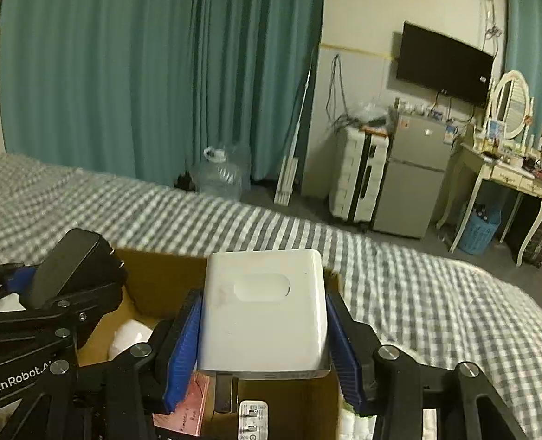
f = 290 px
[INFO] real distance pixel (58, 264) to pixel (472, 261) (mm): 2120
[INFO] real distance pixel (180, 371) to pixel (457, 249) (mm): 2115
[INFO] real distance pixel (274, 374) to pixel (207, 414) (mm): 194
